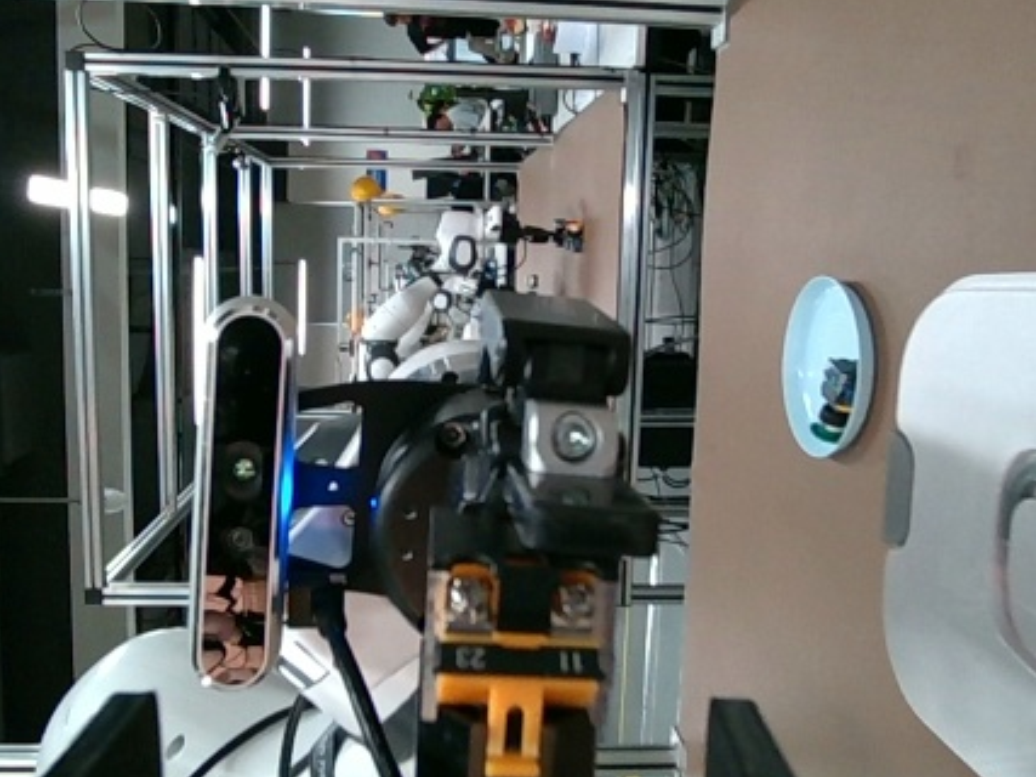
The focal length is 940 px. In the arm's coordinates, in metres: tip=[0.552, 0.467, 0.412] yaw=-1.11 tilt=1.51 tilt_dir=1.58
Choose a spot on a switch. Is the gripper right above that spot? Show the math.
Switch: pixel (513, 724)
Spot straight below the gripper: right of the image
Offset right in the image ≈ -0.043 m
Offset up in the image ≈ -0.002 m
Image right, in the arm's axes = (cos(yaw), sin(yaw)) = (cos(-1.11), sin(-1.11)) = (0.445, -0.896)
Image up, in the arm's axes = (-sin(yaw), cos(yaw)) = (0.896, 0.445)
Move = offset right · image right + offset up · image up = -0.043 · (0.445, -0.896) + (-0.002) · (0.896, 0.445) = (-0.021, 0.038) m
New position = tip + move = (0.552, 0.467) + (-0.021, 0.038) = (0.531, 0.505) m
Distance to move = √((-0.021)² + 0.038²) = 0.043 m
Lined up (within 0.02 m)? 0.043 ≥ 0.02, so no
